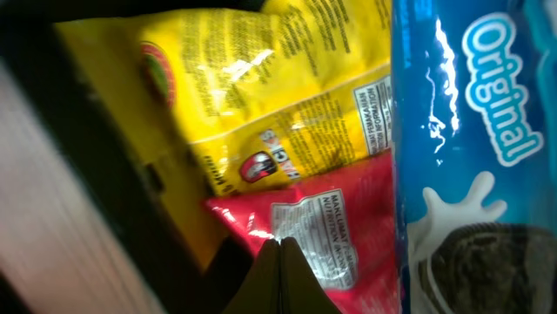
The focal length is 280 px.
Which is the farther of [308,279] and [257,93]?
[257,93]

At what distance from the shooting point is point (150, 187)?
0.118 metres

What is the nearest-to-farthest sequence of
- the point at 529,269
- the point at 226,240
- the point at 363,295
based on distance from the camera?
1. the point at 529,269
2. the point at 363,295
3. the point at 226,240

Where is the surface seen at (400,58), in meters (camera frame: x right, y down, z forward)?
(0.030, -0.023, 0.067)

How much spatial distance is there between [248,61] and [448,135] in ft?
0.215

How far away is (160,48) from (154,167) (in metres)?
0.048

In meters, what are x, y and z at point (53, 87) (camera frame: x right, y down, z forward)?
(-0.076, -0.023, 0.096)

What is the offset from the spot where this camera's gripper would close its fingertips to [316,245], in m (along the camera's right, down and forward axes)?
(0.017, 0.001, 0.019)

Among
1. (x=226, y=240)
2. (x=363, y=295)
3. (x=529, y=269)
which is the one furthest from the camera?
(x=226, y=240)

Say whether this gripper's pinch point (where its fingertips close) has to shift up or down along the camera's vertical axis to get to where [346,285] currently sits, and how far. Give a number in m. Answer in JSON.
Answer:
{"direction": "down", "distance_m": 0.019}

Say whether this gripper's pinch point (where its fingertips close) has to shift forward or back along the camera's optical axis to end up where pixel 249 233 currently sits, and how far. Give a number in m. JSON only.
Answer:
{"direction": "forward", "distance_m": 0.024}

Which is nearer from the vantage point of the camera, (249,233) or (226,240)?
(249,233)

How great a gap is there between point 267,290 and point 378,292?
74mm

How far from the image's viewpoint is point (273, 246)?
0.086 meters

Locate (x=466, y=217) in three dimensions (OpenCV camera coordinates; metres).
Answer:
(0.045, 0.014, 0.066)

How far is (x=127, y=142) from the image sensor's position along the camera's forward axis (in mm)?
113

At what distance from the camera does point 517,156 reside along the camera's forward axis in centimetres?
6.0

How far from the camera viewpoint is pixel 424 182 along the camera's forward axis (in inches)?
2.70

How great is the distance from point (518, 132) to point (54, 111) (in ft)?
0.432

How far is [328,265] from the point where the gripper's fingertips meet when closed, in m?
0.031

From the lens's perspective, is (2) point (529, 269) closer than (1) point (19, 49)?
Yes

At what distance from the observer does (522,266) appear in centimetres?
6.5

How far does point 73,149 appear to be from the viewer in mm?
96

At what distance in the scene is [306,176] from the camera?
13.2cm

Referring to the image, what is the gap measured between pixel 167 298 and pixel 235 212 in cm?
4.2

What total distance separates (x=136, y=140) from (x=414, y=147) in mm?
103

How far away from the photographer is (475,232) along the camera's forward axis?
0.066m
